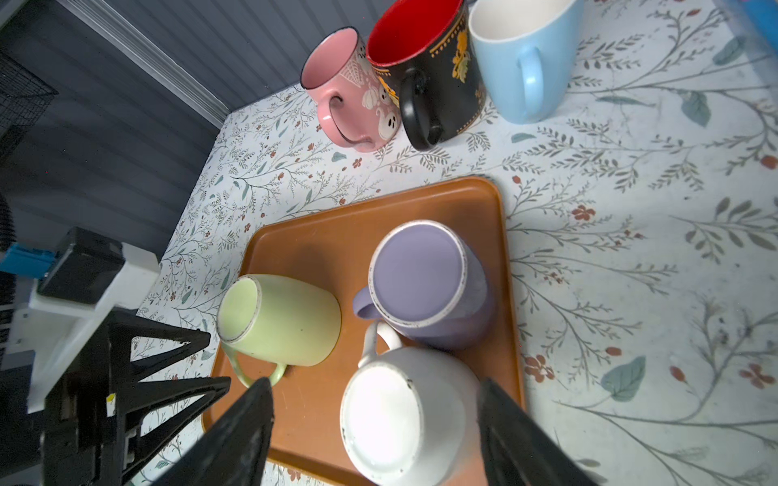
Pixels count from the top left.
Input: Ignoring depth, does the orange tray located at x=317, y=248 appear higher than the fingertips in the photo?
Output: Yep.
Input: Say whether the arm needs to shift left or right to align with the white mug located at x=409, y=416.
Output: That's right.
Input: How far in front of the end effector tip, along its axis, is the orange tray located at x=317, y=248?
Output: Approx. 26.4 cm.
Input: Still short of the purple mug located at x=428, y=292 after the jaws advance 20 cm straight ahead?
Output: Nope.
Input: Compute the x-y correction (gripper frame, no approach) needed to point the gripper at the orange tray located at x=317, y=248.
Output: It's 7.4 cm left and 9.3 cm down in the gripper's frame.
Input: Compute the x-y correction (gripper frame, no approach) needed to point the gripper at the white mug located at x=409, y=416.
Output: The alignment correction needed for the white mug located at x=409, y=416 in the gripper's frame is 1.9 cm right and 5.5 cm down.
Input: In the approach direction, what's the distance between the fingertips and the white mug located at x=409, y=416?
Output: 2.6 cm more.
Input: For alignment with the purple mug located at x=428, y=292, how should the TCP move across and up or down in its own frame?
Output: The sideways and vertical offset from the gripper's axis to the purple mug located at x=428, y=292 is 3.7 cm right and 2.5 cm down.
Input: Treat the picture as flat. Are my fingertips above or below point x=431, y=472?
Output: In the picture, the fingertips are above point x=431, y=472.
